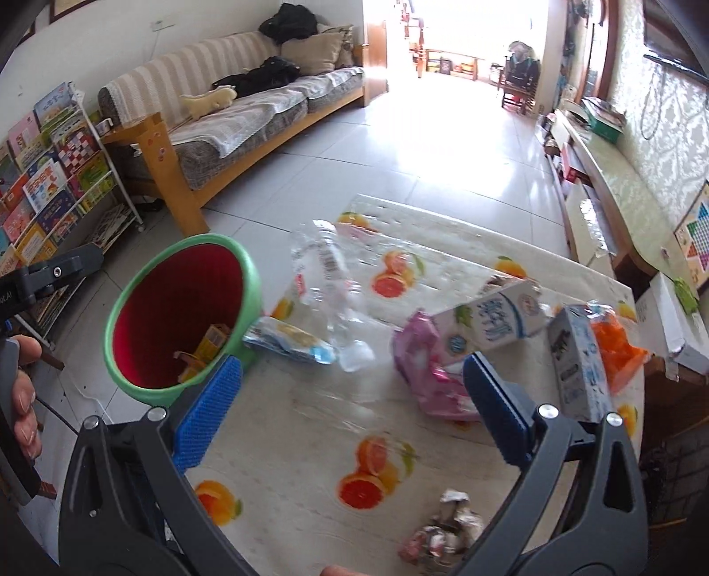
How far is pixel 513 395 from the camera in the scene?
0.074m

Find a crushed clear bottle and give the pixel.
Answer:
(328, 283)

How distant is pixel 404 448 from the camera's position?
8.38 inches

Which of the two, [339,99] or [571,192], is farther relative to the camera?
[339,99]

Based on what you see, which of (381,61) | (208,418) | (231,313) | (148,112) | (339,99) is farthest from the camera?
(381,61)

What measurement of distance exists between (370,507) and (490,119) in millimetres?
2714

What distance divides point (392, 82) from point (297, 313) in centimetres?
309.1

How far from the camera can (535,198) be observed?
46.58 inches

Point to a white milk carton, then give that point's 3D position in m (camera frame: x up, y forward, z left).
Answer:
(492, 325), at (-0.044, 0.222, -0.126)

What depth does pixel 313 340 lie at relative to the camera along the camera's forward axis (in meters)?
0.260

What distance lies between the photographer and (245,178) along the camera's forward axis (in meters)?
1.353

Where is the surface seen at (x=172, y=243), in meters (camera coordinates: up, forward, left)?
(0.162, 1.066, 0.843)

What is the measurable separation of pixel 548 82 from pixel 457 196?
238.1 cm

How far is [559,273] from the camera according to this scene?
326 mm

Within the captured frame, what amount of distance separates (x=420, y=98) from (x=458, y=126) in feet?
2.742

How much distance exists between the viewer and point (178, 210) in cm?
90.0

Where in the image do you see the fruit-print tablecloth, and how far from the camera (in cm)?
(309, 443), 21.9 cm

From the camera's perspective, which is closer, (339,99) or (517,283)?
(517,283)

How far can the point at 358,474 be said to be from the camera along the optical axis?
0.200 meters

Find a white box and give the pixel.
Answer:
(668,323)

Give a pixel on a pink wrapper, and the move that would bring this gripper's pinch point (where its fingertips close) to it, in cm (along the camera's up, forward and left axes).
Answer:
[425, 377], offset (-4.9, 8.8, -6.1)

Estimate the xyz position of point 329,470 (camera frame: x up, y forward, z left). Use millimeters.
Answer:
(-175, 203, 21)

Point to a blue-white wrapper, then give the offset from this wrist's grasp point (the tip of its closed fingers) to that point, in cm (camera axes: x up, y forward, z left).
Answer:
(288,339), offset (-2.4, 13.1, 6.4)
